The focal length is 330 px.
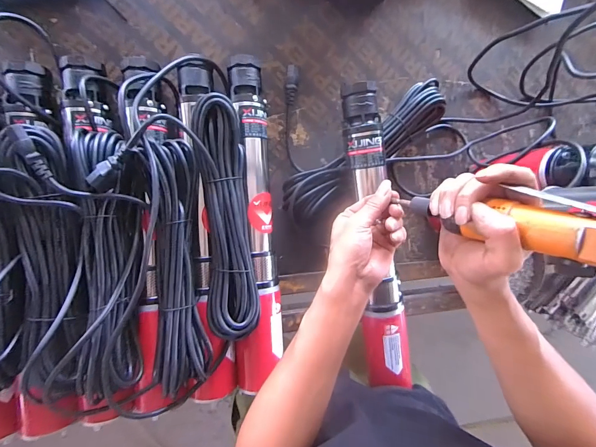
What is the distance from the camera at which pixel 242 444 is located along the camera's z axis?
369 mm

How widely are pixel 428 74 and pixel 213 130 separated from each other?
0.442 metres

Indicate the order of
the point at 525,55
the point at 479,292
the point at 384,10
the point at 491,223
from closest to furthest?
1. the point at 491,223
2. the point at 479,292
3. the point at 384,10
4. the point at 525,55

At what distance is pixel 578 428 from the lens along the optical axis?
32.9 centimetres

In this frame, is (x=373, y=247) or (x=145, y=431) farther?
(x=145, y=431)

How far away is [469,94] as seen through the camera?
643 mm

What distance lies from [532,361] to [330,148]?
0.421 m

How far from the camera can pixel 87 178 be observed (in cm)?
40.6

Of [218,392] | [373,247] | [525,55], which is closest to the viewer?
[373,247]

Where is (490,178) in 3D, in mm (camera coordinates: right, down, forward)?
(159, -37, 270)

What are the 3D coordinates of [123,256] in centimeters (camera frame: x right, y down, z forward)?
(-23.6, 4.5, 44.1)

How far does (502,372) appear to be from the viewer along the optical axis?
0.362 metres

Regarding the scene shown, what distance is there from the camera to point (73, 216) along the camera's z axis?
1.433 feet

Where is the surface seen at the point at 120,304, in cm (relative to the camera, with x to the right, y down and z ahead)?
(-23.7, 10.8, 43.4)

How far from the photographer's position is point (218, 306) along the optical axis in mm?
459

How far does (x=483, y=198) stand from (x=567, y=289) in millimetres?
550

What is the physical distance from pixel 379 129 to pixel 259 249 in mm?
265

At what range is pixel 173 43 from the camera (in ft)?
1.773

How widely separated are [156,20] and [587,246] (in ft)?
2.090

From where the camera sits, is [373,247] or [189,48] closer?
[373,247]

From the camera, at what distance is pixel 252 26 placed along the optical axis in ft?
1.842

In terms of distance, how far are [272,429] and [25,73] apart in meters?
0.582

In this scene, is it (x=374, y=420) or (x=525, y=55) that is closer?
(x=374, y=420)
